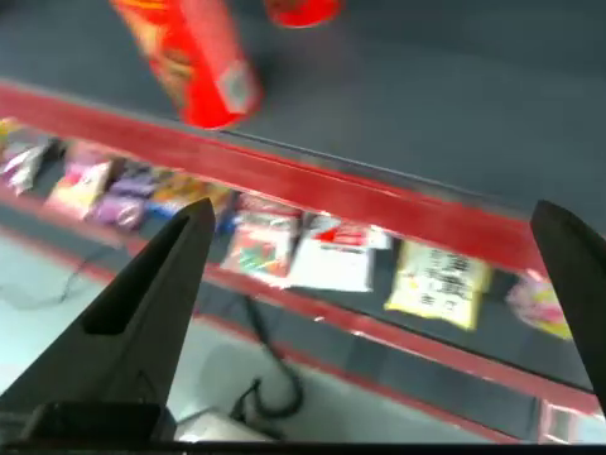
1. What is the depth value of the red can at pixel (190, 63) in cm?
roughly 29.7 centimetres
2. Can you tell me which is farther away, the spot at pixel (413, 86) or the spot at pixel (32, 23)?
the spot at pixel (32, 23)
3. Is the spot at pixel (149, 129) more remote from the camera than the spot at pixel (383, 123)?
yes
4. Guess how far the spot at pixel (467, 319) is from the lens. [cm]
roughly 64.8 centimetres
